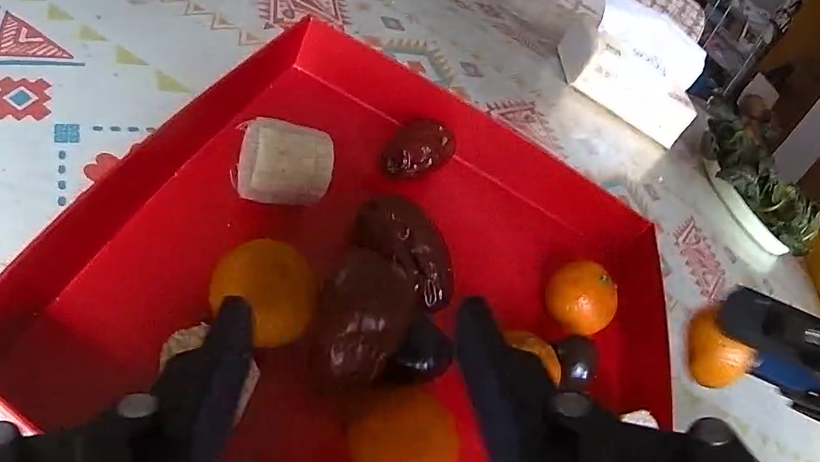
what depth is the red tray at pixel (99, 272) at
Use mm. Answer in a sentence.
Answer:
In this image, the depth of the red tray at pixel (99, 272) is roughly 153 millimeters.
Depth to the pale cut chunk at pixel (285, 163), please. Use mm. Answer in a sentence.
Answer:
From the lens, the pale cut chunk at pixel (285, 163) is about 183 millimeters away.
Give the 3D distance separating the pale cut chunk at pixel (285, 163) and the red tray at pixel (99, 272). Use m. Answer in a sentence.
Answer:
The actual distance between the pale cut chunk at pixel (285, 163) and the red tray at pixel (99, 272) is close to 0.079 meters.
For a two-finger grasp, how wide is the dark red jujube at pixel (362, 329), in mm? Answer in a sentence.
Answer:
The dark red jujube at pixel (362, 329) has a width of 29 millimeters.
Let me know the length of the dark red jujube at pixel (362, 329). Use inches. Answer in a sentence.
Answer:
The true length of the dark red jujube at pixel (362, 329), not its pixel size, is 1.7 inches.
